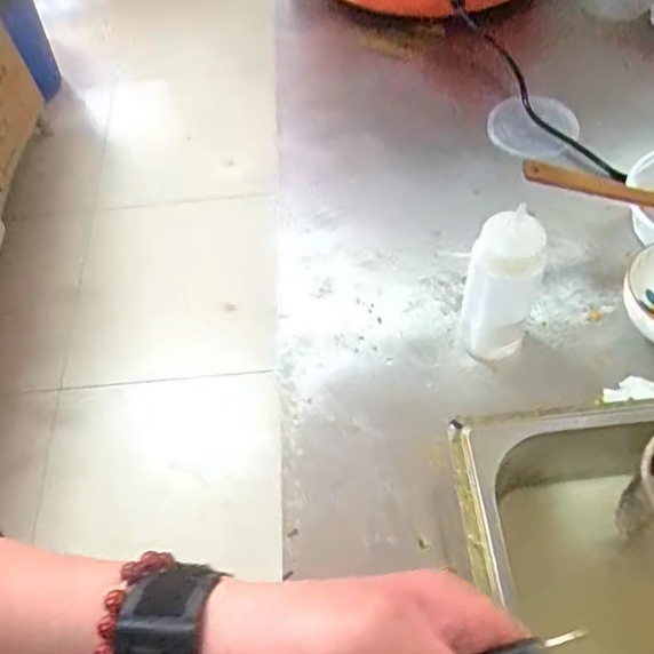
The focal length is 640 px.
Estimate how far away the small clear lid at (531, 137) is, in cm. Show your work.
Opposite edges: (486, 126), (579, 126)
Actual size ≈ 12.9 cm
Apparent size = 579 - 486 = 93 px
Distance from the camera = focal length · actual size / apparent size = 640 · 12.9 / 93 = 88.8 cm
